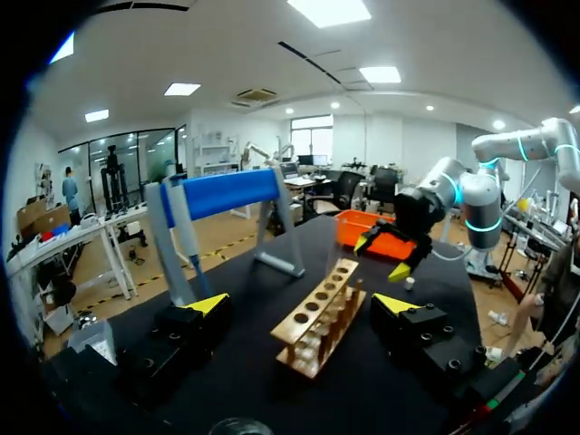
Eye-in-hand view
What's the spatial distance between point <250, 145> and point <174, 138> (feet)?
12.3
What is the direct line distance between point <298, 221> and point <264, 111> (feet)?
12.7
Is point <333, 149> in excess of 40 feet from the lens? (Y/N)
N
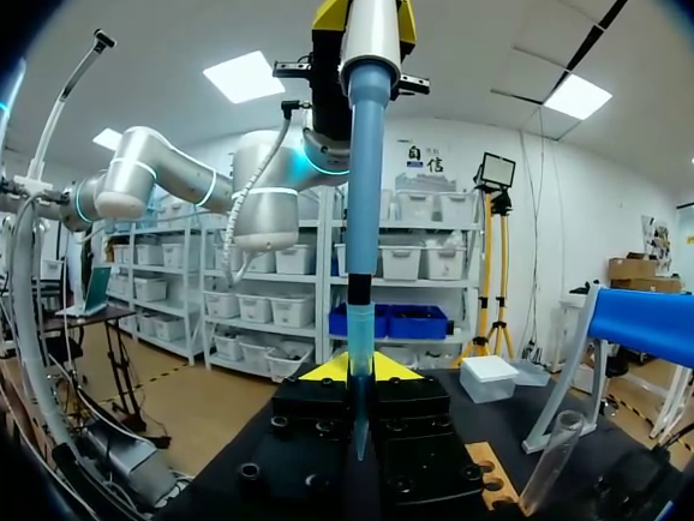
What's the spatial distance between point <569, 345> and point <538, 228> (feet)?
4.5
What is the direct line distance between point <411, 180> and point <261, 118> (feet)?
5.9
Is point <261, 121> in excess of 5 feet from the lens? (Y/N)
Y
